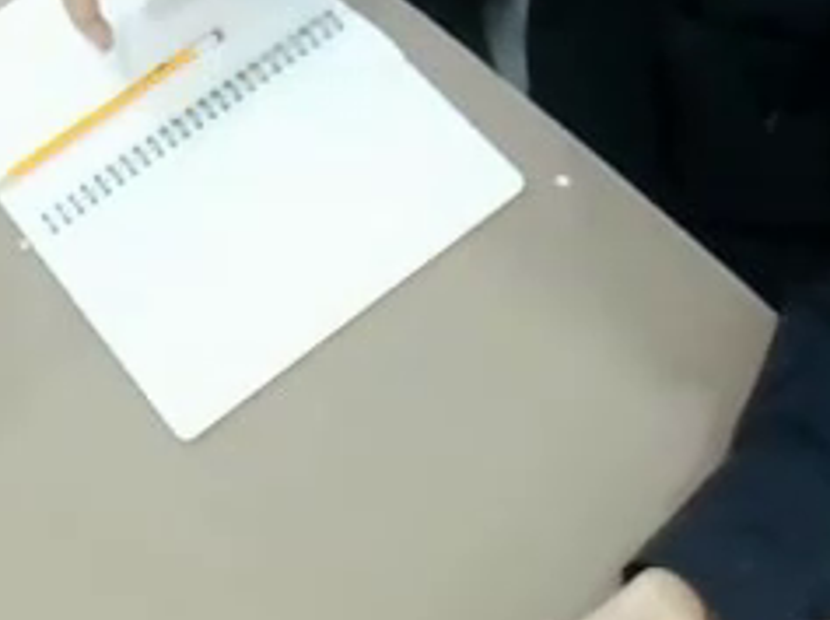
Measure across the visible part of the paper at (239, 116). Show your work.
Real size ≈ 20.8 cm
Edges: (47, 262), (365, 21)
Size in the image = √((365 - 47)² + (262 - 21)²) = 399 px
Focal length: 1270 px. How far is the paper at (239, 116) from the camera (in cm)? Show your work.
Depth = focal length × real size / size in the image = 1270 × 20.8 / 399 = 66.2 cm
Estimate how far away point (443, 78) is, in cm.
63.0
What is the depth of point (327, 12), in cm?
65.0
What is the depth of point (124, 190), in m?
0.635
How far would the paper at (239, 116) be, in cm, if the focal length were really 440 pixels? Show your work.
Depth = focal length × real size / size in the image = 440 × 20.8 / 399 = 22.9 cm
